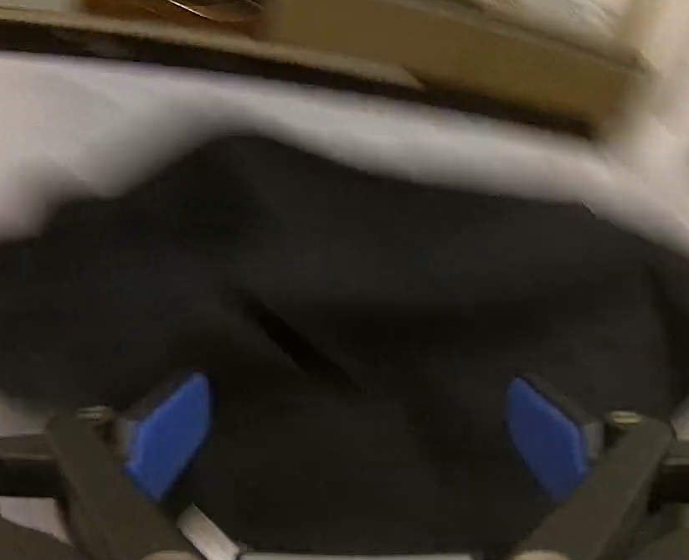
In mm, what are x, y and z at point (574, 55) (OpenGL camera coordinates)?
(672, 649, -1661)

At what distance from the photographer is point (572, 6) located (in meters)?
1.790

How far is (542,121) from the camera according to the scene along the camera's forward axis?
1.852 meters

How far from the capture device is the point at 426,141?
0.608 m

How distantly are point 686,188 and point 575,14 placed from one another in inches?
52.56

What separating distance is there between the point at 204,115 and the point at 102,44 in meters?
1.283

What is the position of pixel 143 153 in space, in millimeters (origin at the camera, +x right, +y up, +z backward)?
(-159, 98, -470)

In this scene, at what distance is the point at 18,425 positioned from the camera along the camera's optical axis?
26.5cm

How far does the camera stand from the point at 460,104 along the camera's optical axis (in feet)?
5.770

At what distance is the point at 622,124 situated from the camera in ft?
6.091

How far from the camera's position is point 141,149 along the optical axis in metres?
0.474

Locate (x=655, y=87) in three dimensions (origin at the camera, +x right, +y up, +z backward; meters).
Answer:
(1.011, 0.615, -1.794)

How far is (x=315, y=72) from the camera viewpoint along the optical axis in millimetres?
1660

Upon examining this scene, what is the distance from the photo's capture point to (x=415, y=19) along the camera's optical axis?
60.51 inches

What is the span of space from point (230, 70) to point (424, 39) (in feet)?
1.778
